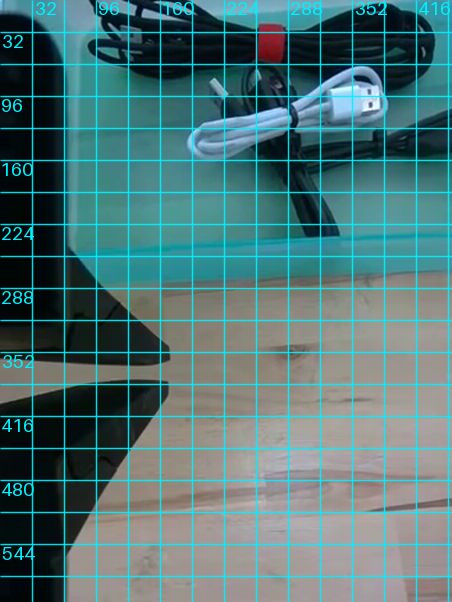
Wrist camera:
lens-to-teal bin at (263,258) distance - 23 centimetres.
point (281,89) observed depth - 25 centimetres.
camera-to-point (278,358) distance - 22 centimetres.
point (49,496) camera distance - 4 centimetres.
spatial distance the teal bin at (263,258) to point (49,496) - 20 centimetres.
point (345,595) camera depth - 19 centimetres.
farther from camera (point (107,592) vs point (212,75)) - Point (212,75).
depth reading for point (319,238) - 23 centimetres.
